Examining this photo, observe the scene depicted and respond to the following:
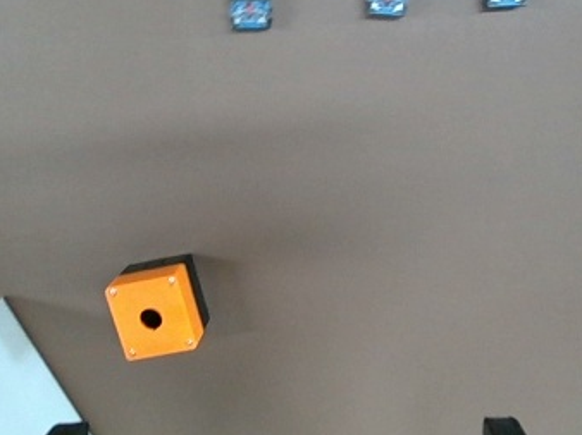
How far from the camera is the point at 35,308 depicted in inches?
28.61

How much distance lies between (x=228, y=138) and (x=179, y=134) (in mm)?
48

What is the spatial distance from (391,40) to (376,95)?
0.174ft

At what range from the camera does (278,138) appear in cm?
64.8

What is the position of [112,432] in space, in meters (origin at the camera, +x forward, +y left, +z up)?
(0.762, 0.197, -0.239)

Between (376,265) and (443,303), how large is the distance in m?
0.08

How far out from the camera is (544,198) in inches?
25.10

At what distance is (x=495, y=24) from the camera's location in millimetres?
596

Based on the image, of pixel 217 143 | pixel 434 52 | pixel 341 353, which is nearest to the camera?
pixel 434 52

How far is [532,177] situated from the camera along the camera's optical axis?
0.63m

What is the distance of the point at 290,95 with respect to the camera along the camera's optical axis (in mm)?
635

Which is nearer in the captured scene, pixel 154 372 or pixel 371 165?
pixel 371 165

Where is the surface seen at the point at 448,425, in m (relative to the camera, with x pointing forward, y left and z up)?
(0.720, -0.171, -0.225)

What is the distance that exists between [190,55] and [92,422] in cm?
42.1

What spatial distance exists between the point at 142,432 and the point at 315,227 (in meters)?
0.31

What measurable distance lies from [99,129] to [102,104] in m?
0.03

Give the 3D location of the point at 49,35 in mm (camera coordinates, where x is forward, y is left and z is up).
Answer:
(641, 230, 175)

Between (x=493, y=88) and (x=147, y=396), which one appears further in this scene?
(x=147, y=396)

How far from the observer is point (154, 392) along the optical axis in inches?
29.25

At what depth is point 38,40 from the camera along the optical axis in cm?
64.4

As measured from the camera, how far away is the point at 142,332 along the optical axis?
2.143 feet

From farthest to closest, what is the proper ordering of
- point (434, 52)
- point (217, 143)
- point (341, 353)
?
point (341, 353), point (217, 143), point (434, 52)
